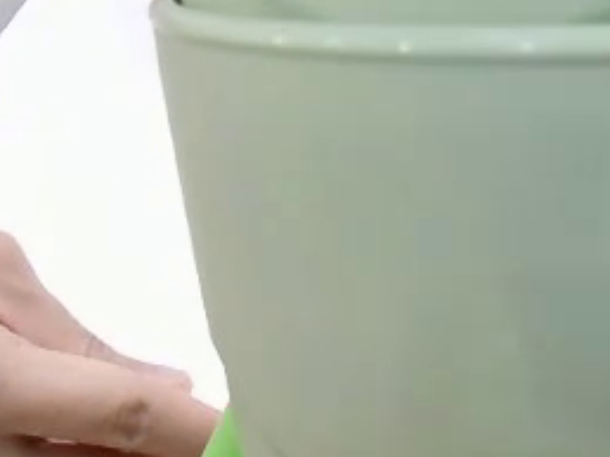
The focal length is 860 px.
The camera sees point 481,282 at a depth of 0.070 m.
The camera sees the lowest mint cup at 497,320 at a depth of 0.072 m.
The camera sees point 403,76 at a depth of 0.064 m.
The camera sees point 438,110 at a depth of 0.064 m.
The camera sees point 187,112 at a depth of 0.079 m.
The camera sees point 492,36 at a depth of 0.061 m.
